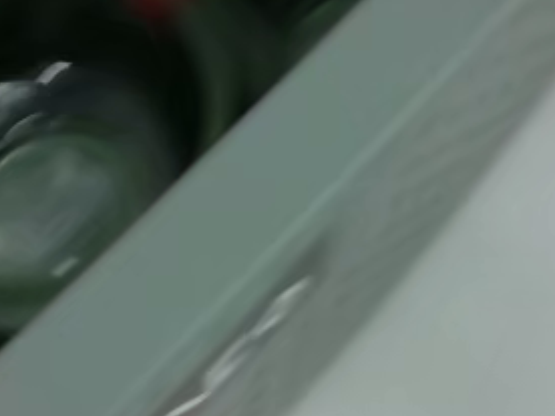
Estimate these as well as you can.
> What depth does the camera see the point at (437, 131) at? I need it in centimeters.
16 centimeters
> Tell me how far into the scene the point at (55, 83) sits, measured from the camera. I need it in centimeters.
26 centimeters
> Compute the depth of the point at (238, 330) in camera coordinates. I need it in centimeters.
14 centimeters
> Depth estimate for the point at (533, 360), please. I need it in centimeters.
26 centimeters
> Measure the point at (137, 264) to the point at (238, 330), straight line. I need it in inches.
2 inches
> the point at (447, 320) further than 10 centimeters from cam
Yes
